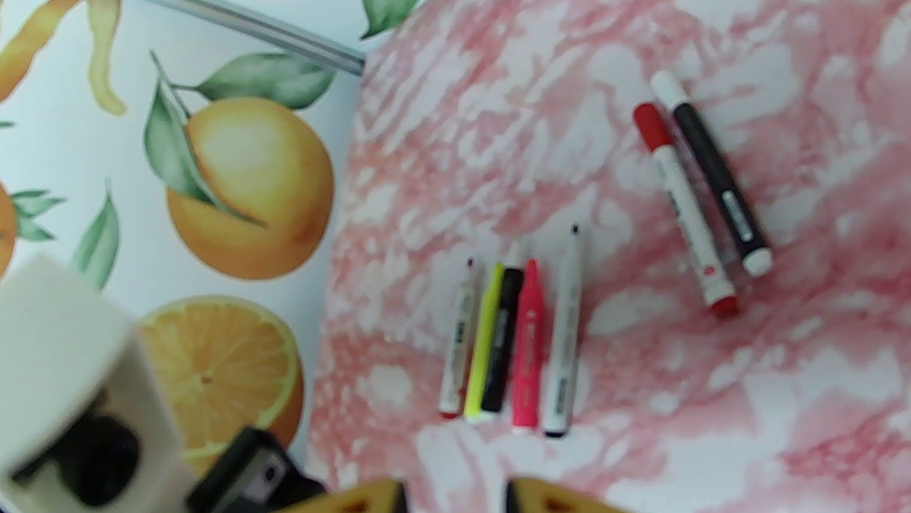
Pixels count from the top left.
Operator: If the camera were rotated 180 degrees about its viewing axis, would the red-capped marker at (717, 287) appear to the left of the gripper?
Robot: Yes
Operator: To move the red-capped marker at (717, 287) away from the middle of the image, do I slide it right or left?
Robot: Right
